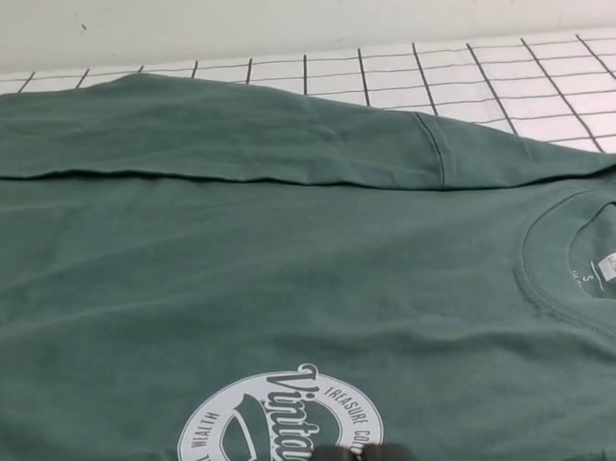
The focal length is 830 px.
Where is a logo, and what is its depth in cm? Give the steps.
Pixel: (280, 414)
Edges: (177, 450), (373, 405)
Size in the image = sqrt((373 - 177)^2 + (450 - 405)^2) = 201 px
True size: about 7.9 cm
Distance = focal length * true size / size in the image = 830 * 7.9 / 201 = 32.6 cm
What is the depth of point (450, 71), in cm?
69.8
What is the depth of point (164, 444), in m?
0.33
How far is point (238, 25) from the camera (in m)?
0.75
